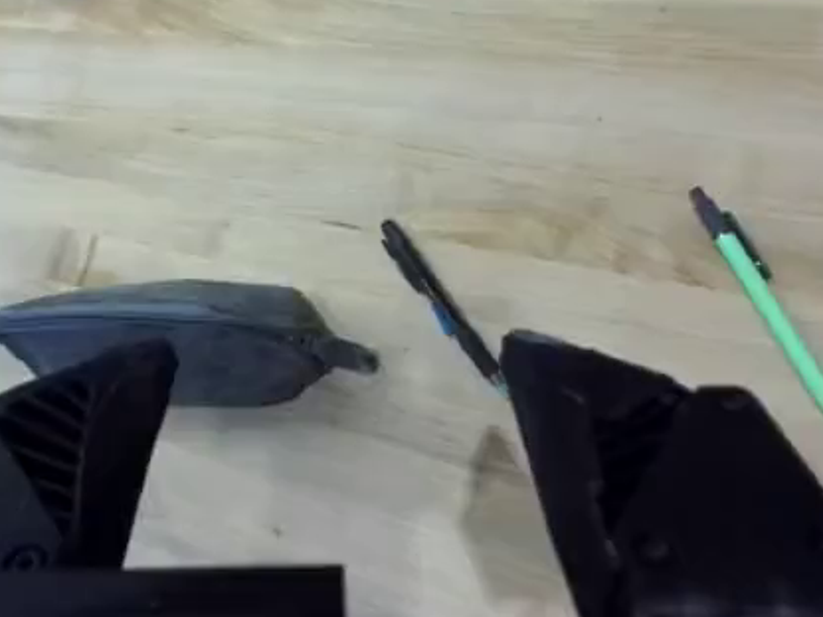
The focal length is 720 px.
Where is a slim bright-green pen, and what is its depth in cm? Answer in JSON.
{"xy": [717, 220], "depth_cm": 41.0}
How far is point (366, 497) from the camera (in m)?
0.45
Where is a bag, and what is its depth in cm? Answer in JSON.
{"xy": [256, 343], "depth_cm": 44.7}
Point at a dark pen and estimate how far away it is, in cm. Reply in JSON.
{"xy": [406, 258], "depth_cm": 47.6}
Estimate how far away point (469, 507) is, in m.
0.43
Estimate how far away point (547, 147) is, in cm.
46.9
